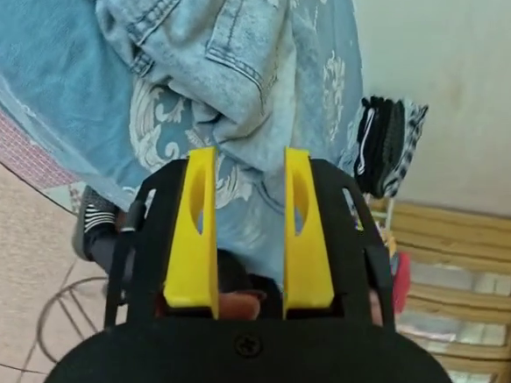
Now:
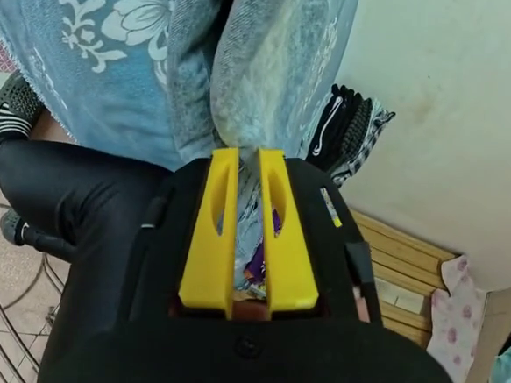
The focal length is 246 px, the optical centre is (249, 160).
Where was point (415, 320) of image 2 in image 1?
[506, 302]
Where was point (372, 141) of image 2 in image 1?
[412, 143]
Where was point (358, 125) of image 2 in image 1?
[395, 131]
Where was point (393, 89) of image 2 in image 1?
[422, 82]
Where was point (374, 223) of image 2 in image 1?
[450, 214]
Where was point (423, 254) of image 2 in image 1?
[504, 232]
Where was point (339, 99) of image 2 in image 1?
[371, 111]
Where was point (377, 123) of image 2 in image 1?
[412, 122]
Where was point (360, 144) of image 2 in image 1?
[401, 149]
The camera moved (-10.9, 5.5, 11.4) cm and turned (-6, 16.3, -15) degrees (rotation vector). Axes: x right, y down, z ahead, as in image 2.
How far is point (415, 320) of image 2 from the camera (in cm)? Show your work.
Match in image 1: (506, 302)
Lens distortion: too large to triangulate
Depth by eye ~ 154.0 cm
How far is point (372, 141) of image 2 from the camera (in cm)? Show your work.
Match in image 1: (412, 143)
Lens distortion: too large to triangulate
Depth by eye ~ 108.0 cm
